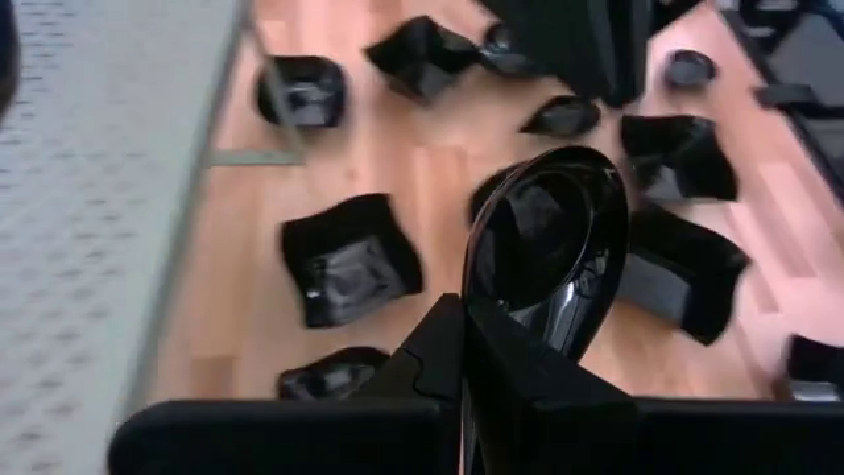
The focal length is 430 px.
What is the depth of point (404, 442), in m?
0.04
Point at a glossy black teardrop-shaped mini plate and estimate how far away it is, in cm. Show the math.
Position in the image: (567, 116)
Edges: (532, 116), (599, 116)
Apparent span = 599 − 532 = 67 px
Physical span ≈ 6.5 cm
Distance = focal length × physical span ÷ apparent span = 430 × 6.5 ÷ 67 = 41.7 cm
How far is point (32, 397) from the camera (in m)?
0.14
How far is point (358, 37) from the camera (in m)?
0.45
